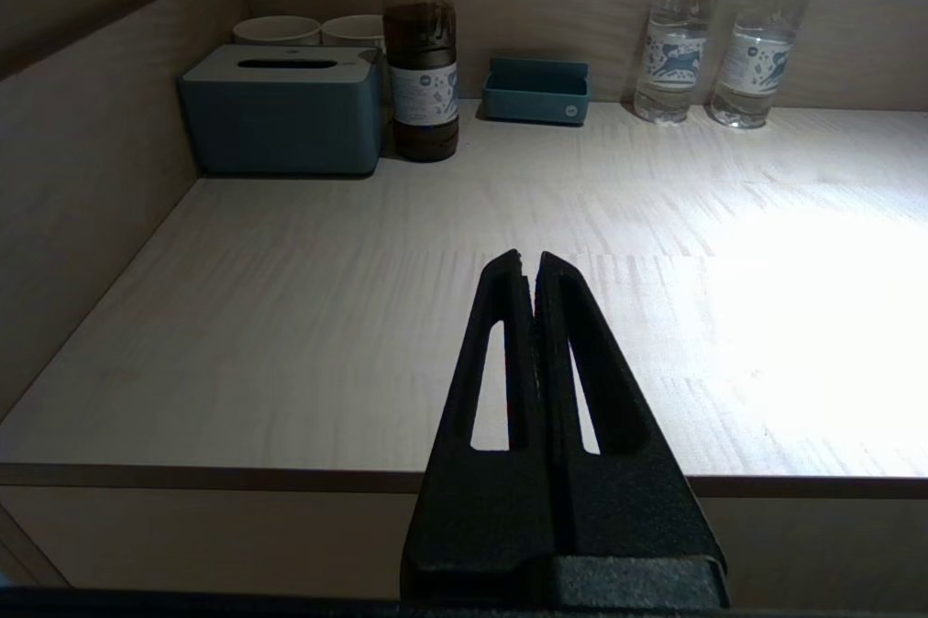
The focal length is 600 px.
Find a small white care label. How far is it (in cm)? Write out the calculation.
Position in the image: (423, 87)
Endpoints: (394, 96), (456, 94)
Size in the image = √((456 - 394)² + (96 - 94)²) = 62 px
Actual size ≈ 5.8 cm
Depth = focal length · actual size / size in the image = 600 · 5.8 / 62 = 56.1 cm
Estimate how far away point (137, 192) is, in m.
0.46
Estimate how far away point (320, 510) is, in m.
0.33
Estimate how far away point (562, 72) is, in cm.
67.2
